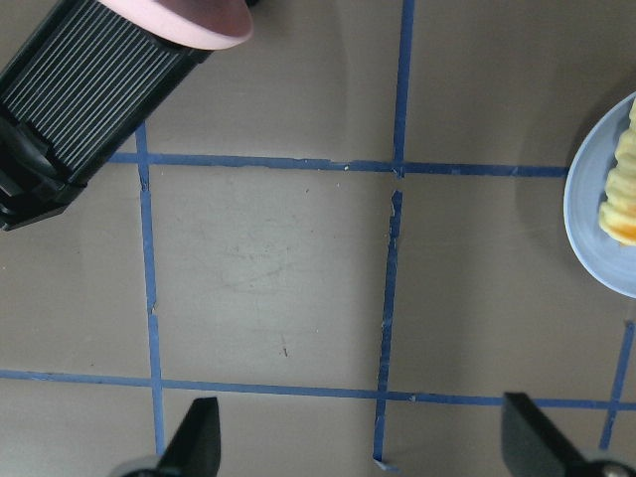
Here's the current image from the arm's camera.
<question>Is it a move to the right to line the TCP up with the blue plate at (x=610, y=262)? Write 1 for yes and 0 for no.</question>
<answer>1</answer>
<question>Would the gripper still be short of the blue plate after advancing 60 cm in the direction it points? Write 1 for yes and 0 for no.</question>
<answer>0</answer>
